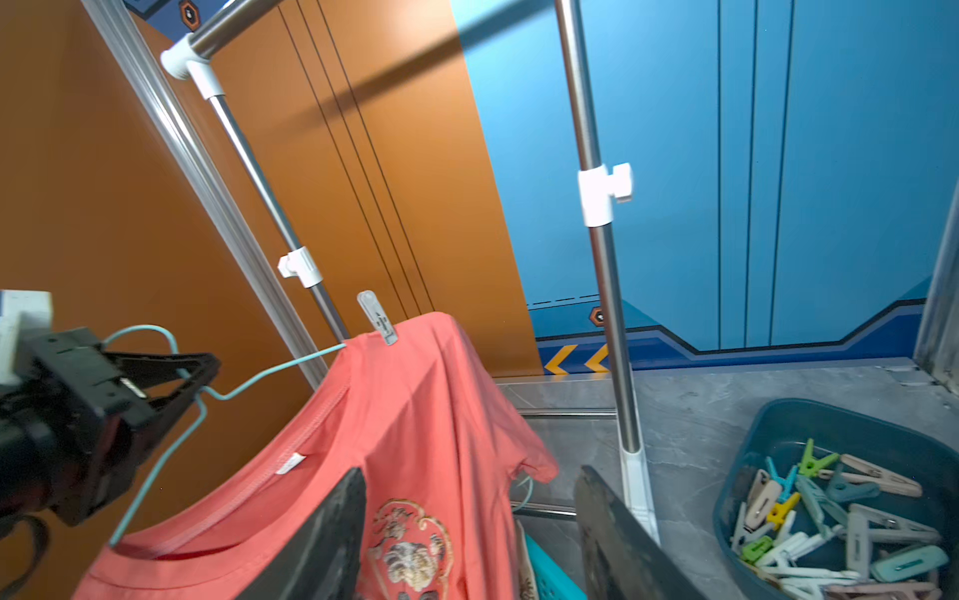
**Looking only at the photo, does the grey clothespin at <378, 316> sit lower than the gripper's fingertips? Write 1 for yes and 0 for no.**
0.

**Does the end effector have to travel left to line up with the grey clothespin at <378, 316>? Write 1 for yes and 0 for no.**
1

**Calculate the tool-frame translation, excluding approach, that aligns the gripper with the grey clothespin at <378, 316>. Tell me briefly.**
Shift 9.3 cm to the left and 8.1 cm down.

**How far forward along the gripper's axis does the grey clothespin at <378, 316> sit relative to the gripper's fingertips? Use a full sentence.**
Projected onto the approach axis, the distance from the fingertips to the grey clothespin at <378, 316> comes to 22.6 cm.

